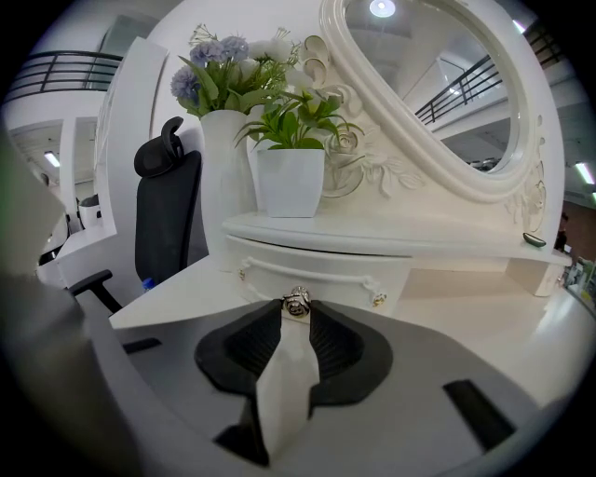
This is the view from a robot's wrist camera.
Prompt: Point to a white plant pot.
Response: <291, 182>

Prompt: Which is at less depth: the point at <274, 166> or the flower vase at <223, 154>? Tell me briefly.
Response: The point at <274, 166> is in front.

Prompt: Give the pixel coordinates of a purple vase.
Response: I can't spot any purple vase.

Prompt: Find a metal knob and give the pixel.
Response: <296, 303>

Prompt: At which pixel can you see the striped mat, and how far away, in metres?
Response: I can't spot any striped mat.

